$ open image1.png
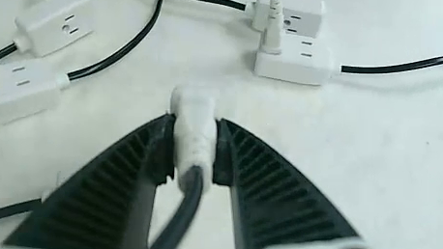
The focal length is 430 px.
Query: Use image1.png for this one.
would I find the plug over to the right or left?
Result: Left.
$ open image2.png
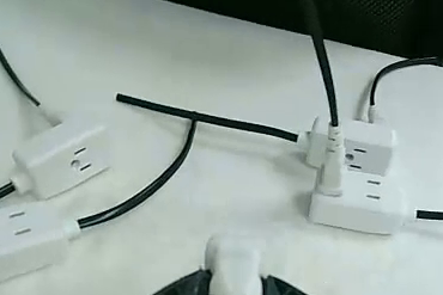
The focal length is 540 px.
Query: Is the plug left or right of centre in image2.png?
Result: Left.
